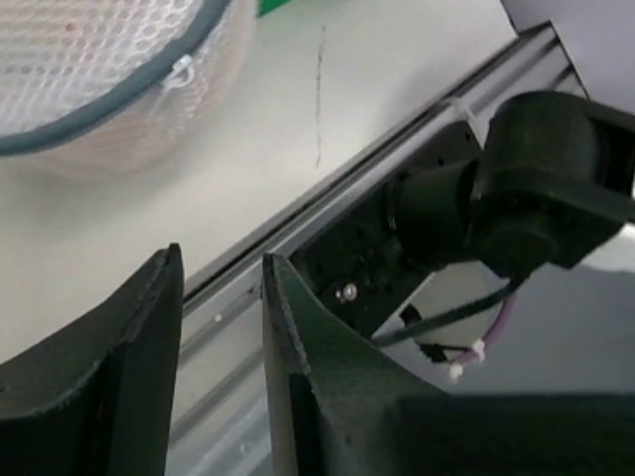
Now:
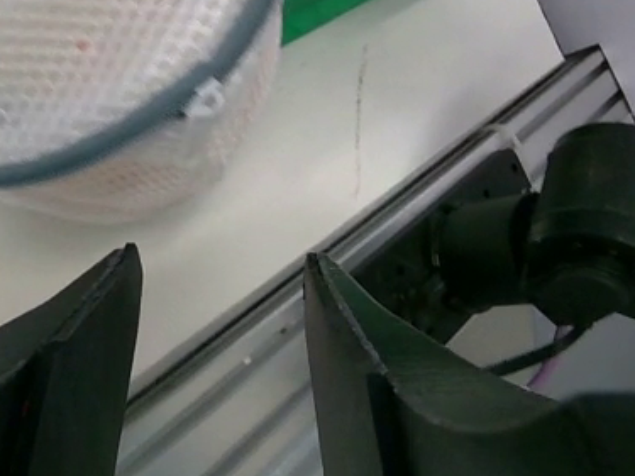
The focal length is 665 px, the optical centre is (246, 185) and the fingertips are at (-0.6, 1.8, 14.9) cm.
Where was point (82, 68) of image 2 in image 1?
[71, 48]
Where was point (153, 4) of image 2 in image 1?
out of view
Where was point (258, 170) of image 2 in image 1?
[227, 140]
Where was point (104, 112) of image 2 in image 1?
[91, 88]
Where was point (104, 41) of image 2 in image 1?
[89, 24]
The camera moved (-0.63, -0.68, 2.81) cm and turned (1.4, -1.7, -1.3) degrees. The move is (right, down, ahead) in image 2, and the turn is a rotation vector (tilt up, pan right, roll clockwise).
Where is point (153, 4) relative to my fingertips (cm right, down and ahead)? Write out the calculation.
In image 1: out of view, so can't triangulate
Estimated depth ≈ 14.7 cm
Right of the camera = (x − centre x) × depth ÷ focal length = (153 − 246) × 14.7 ÷ 665 = -2.1 cm
Down from the camera = (y − centre y) × depth ÷ focal length = (4 − 185) × 14.7 ÷ 665 = -4.0 cm
From the fingertips = (right, down, depth) − fingertips = (-2.1, -4.0, 14.7) − (-0.6, 1.8, 14.9) = (-1.5, -5.8, -0.2) cm
Would the fingertips close on that exact spot? no
